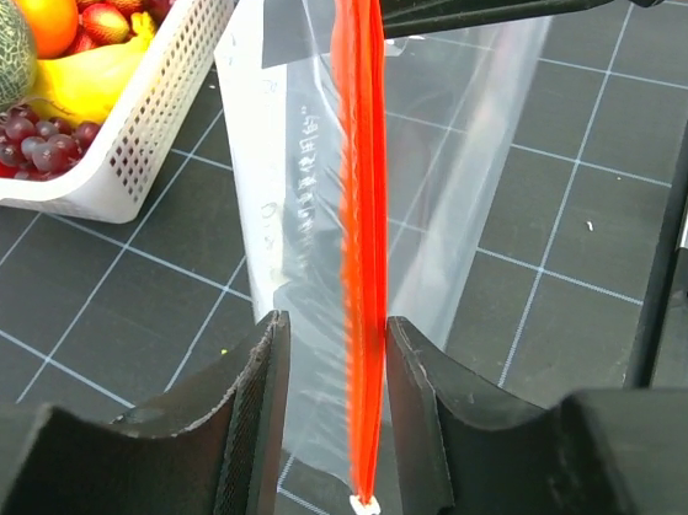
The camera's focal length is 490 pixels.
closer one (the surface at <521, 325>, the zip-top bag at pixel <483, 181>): The surface at <521, 325>.
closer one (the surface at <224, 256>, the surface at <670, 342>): The surface at <670, 342>.
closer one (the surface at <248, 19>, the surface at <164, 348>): The surface at <248, 19>.
